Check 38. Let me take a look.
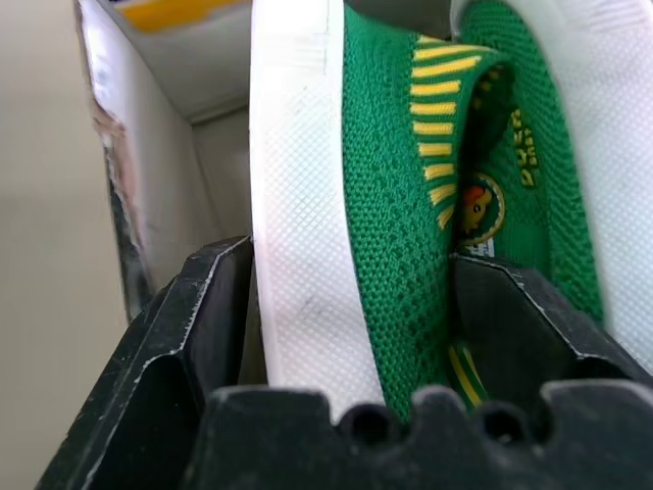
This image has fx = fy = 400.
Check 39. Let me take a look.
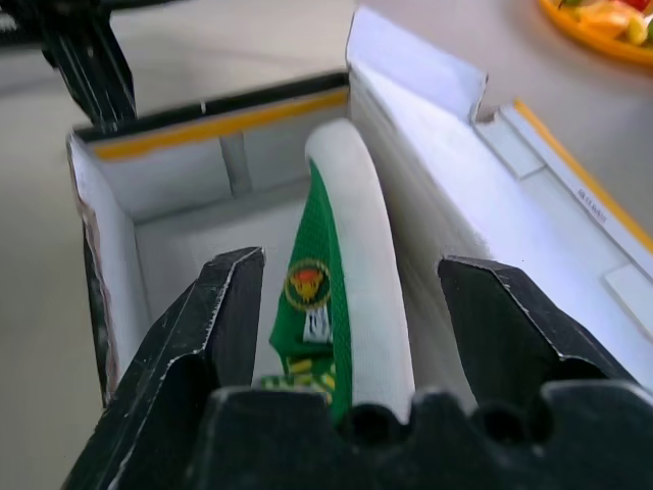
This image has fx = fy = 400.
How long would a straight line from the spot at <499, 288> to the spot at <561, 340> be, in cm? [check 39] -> Close to 1.4 cm.
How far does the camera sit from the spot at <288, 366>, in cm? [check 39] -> 16.7 cm or so.
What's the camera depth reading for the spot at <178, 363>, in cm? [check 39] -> It's about 5.9 cm away.
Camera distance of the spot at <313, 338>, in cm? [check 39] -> The spot at <313, 338> sits about 16.0 cm away.
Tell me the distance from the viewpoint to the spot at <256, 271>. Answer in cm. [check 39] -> Depth: 9.2 cm.
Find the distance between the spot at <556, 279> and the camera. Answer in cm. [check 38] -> The depth is 8.6 cm.
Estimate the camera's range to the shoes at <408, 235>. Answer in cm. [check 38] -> 9.2 cm from the camera.
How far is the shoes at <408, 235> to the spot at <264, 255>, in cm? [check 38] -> The distance is about 3.3 cm.
